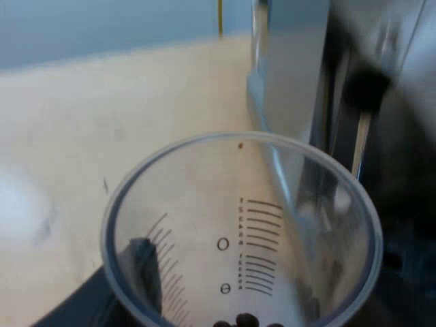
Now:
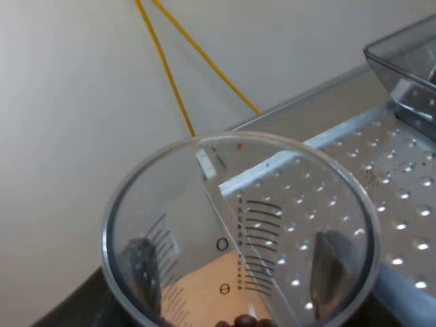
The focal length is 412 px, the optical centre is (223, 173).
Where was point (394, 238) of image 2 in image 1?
out of view
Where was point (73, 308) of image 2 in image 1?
on the gripper
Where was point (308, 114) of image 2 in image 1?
out of view
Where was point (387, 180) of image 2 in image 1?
out of view
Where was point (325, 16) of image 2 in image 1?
out of view
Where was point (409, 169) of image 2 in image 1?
out of view
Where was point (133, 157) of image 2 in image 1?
out of view
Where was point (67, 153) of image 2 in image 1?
out of view
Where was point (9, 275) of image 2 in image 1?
out of view
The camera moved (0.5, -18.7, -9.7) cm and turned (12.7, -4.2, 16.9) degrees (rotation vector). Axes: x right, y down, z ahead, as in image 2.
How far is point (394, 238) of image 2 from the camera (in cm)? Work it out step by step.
Same point in image 1: out of view, so can't triangulate
Depth ≈ 24.5 cm
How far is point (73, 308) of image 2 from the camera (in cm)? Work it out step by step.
Same point in image 1: it moves with the camera, so can't triangulate
Depth ≈ 7.9 cm
